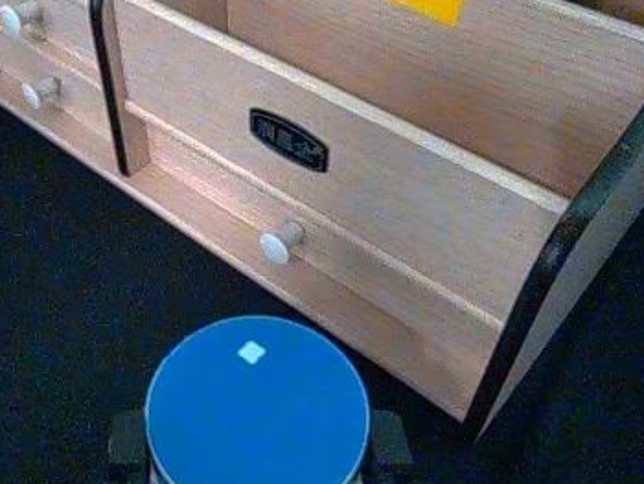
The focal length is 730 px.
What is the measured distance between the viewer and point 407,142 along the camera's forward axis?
19.1 cm

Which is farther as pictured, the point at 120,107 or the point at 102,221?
the point at 102,221

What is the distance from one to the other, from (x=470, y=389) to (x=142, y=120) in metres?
0.152

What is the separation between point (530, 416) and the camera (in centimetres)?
23.8

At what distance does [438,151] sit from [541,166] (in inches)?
2.70

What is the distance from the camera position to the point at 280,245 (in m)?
0.246

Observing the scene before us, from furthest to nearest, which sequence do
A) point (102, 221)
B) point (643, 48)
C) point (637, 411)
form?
1. point (102, 221)
2. point (637, 411)
3. point (643, 48)

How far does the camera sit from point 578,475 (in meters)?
0.226

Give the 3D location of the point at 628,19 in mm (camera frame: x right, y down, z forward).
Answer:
(87, -64, 217)

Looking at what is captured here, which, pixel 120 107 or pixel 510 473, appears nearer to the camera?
pixel 510 473

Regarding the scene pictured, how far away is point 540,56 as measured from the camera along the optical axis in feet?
0.714

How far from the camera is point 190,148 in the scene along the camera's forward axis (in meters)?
0.255

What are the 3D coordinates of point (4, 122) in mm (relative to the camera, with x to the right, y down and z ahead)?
(-147, -56, 319)

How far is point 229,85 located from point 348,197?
0.051 meters

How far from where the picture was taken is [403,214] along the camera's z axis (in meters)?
0.208

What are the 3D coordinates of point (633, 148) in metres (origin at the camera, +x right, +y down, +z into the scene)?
(0.071, -0.022, 0.176)

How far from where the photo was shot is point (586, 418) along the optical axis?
0.781ft

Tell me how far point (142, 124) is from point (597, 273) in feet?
0.572

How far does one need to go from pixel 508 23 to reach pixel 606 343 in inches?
4.43

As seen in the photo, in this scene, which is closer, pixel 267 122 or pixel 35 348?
pixel 267 122

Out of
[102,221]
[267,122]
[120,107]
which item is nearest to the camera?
[267,122]

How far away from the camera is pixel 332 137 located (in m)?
0.207

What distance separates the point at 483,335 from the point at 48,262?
159 mm
